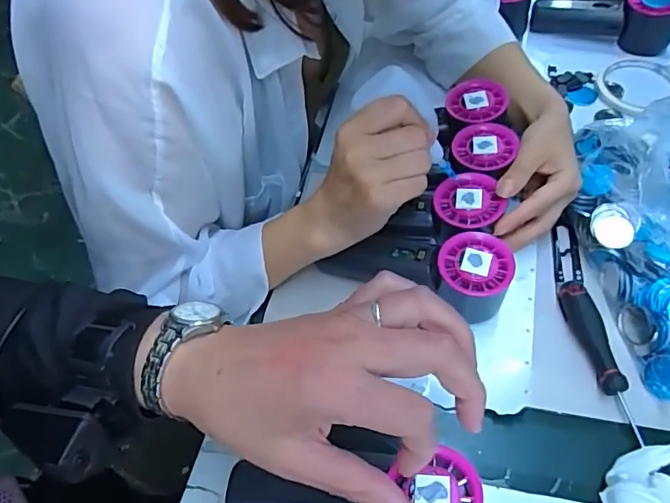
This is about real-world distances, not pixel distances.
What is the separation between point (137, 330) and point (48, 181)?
1.409 m

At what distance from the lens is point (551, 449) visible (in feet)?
1.163

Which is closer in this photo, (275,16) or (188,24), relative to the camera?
(188,24)

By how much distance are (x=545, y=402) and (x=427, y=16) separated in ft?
1.331

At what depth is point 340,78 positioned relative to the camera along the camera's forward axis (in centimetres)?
61.8

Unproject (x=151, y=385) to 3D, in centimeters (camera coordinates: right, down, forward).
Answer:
(-9.4, 7.0, 27.3)

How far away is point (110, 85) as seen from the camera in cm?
32.1

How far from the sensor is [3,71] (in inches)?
69.59

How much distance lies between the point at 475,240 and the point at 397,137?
10.6cm

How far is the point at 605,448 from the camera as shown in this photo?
1.153 feet

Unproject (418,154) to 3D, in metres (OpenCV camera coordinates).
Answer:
(0.056, -0.064, 0.350)

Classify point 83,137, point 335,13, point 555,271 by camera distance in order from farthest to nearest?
point 335,13
point 555,271
point 83,137

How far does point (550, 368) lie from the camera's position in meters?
0.387

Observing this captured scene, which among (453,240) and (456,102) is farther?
(456,102)

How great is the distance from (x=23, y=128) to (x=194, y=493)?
1678 millimetres

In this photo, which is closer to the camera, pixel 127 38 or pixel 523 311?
pixel 127 38

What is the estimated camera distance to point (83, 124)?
339 mm

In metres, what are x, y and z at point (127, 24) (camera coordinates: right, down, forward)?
(-0.116, -0.127, 0.310)

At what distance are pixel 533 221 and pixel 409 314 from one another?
21.2 centimetres

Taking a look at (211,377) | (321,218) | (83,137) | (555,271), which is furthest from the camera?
(555,271)

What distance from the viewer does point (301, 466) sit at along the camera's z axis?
0.833 feet

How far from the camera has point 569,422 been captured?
36.4 centimetres

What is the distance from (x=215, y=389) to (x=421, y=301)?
4.36 inches
